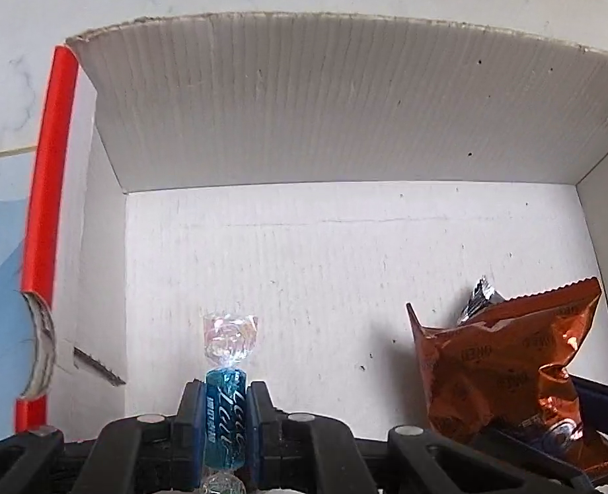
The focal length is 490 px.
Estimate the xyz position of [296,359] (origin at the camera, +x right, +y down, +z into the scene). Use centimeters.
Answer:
(-0.3, 5.2, 22.6)

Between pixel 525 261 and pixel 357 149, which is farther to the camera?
pixel 525 261

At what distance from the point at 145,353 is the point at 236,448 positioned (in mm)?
95

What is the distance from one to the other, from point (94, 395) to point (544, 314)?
6.71 inches

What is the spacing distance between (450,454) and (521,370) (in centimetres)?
8.9

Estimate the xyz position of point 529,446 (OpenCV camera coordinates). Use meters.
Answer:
(0.081, 0.067, 0.150)

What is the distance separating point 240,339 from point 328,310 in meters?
0.088

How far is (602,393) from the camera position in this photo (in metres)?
0.155

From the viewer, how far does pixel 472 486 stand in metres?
0.081

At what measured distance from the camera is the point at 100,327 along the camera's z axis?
0.177m

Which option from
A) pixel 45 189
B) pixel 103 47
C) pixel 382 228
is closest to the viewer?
pixel 45 189

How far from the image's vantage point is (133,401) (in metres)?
0.207

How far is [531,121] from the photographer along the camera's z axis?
0.226 metres

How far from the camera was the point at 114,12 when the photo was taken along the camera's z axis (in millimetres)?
304

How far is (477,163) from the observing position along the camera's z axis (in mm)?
261

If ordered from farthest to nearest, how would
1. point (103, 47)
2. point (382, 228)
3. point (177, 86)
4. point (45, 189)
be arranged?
point (382, 228)
point (177, 86)
point (103, 47)
point (45, 189)

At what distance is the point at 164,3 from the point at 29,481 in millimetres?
329

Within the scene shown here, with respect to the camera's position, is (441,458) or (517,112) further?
(517,112)

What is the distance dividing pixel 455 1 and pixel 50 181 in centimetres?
34.6

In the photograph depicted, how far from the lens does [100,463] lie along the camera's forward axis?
3.00 inches

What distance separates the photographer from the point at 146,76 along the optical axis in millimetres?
175

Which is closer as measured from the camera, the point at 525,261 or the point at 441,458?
the point at 441,458

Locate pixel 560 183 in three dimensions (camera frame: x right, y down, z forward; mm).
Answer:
(166, -42, 285)
